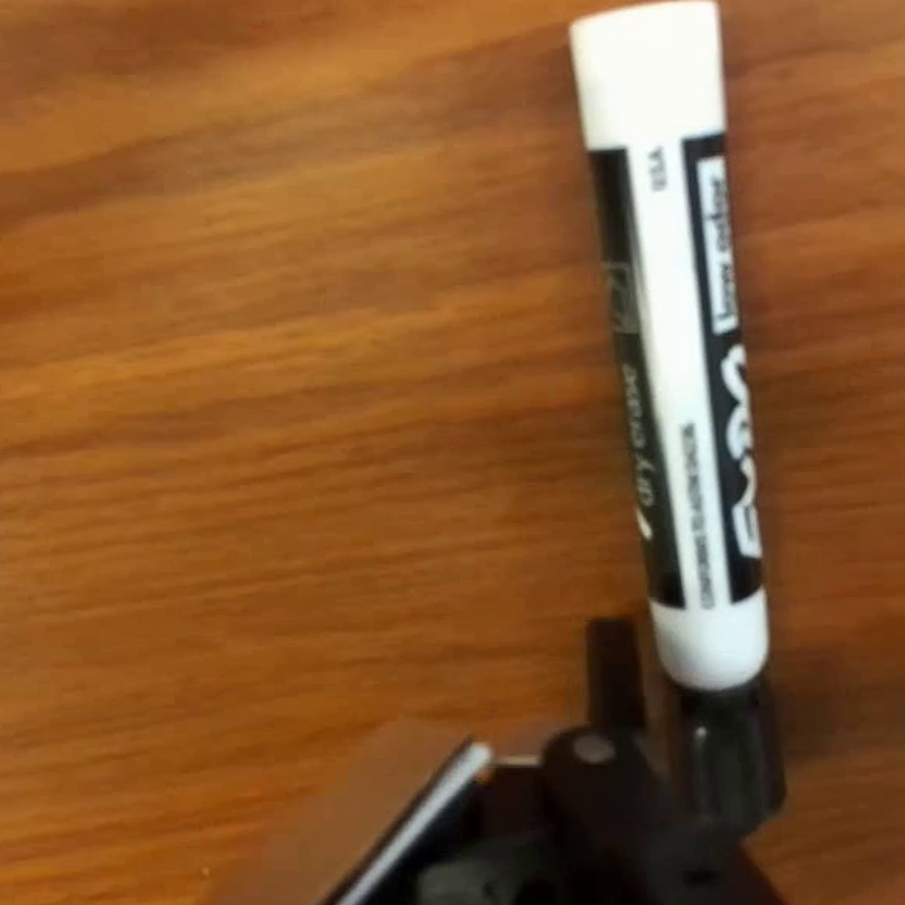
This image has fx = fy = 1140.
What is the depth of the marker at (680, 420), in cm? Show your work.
True size ≈ 1.9 cm
Endpoints: (627, 425), (751, 414)
Size in the image = √((751 - 627)² + (425 - 414)²) = 124 px
Depth = focal length × true size / size in the image = 1140 × 1.9 / 124 = 17.5 cm
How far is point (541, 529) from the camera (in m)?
0.183
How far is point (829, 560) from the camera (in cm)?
18.4
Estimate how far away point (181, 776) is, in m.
0.201
